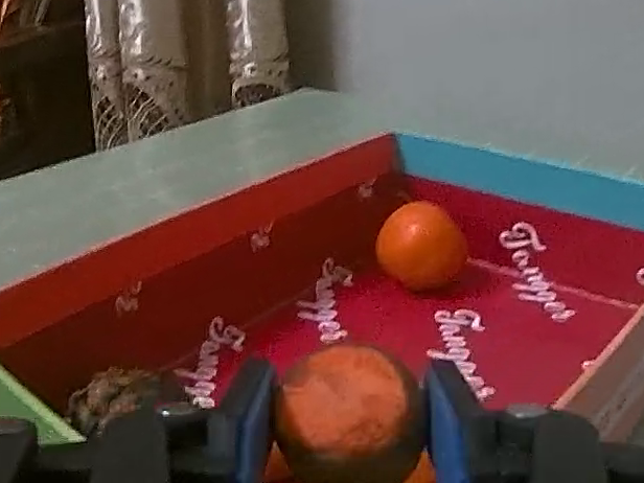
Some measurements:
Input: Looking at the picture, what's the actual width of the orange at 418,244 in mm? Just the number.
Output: 38
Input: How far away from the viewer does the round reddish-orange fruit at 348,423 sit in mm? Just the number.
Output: 113
